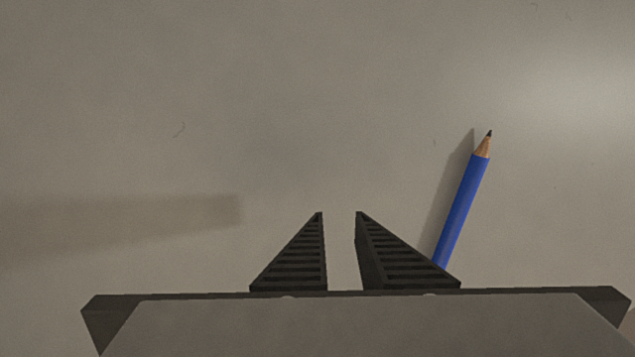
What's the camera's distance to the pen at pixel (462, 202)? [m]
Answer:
I'd say 0.160 meters.
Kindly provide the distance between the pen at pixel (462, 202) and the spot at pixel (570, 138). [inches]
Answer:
Around 3.3 inches.
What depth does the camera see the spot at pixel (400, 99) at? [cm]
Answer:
That's 13.8 centimeters.
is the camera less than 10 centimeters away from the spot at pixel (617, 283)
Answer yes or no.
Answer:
no
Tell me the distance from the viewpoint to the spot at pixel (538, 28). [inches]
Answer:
That's 5.6 inches.
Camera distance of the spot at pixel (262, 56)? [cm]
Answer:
That's 11.6 centimeters.
